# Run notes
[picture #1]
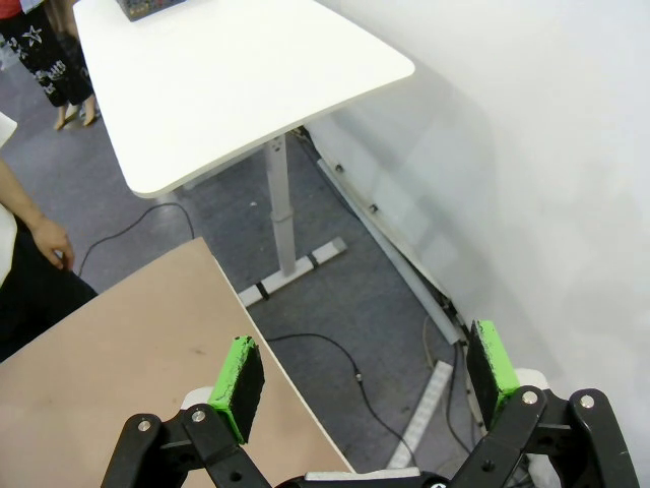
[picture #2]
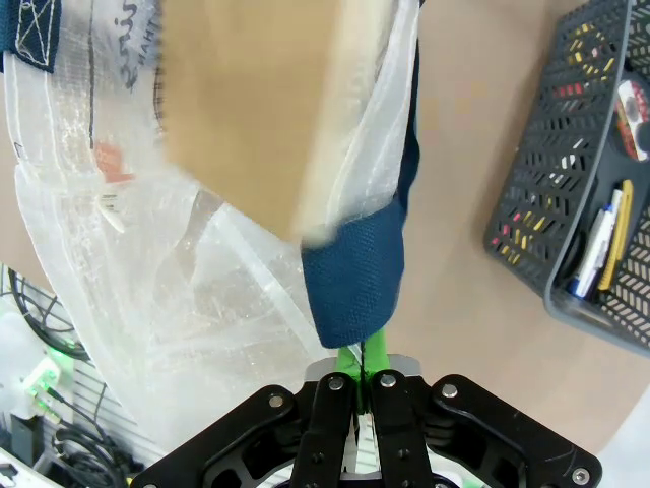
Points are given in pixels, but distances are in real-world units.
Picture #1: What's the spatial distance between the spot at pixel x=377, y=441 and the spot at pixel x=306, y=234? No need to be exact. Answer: About 79 centimetres.
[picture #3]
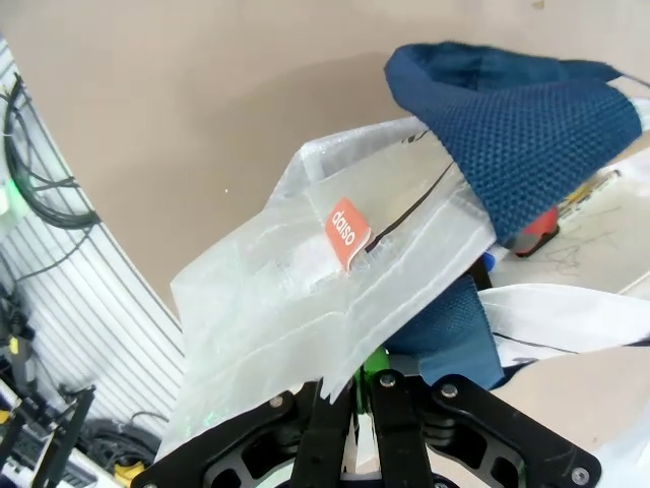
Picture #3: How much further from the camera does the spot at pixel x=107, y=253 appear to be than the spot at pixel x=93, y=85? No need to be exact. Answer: About 26 centimetres.
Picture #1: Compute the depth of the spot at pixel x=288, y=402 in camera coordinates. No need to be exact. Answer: About 39 centimetres.
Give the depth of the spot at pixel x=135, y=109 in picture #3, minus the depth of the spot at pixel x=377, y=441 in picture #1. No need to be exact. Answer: -82 centimetres.
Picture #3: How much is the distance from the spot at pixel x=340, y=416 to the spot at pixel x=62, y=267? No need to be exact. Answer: About 61 centimetres.
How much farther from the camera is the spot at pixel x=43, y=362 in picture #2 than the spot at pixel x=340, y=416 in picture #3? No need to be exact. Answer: 35 centimetres.
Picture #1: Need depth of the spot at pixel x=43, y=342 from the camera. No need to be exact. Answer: About 35 centimetres.
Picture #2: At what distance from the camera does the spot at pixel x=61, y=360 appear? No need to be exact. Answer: About 47 centimetres.
